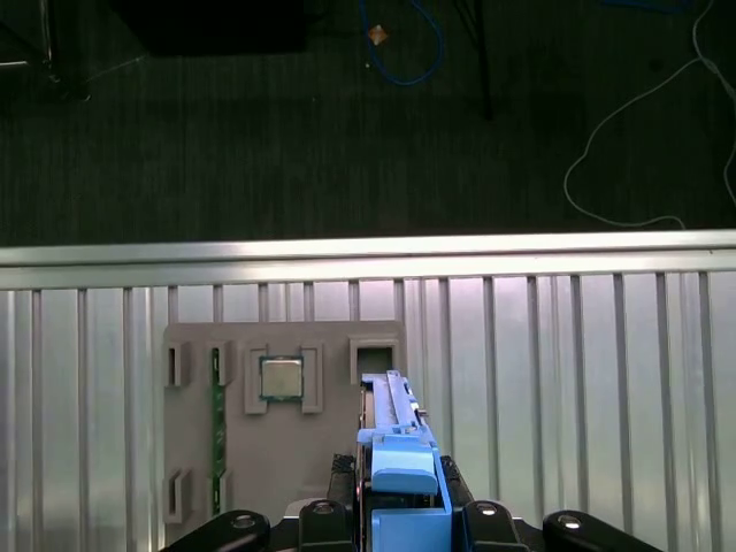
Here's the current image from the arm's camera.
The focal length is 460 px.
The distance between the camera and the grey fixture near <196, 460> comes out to 0.38 m.
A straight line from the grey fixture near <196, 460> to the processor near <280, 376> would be 0.10 m long.
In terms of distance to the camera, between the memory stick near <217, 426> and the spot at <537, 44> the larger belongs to the spot at <537, 44>.
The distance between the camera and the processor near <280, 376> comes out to 0.37 m.
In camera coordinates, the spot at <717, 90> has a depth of 1.27 m.
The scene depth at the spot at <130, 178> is 1.21 m.
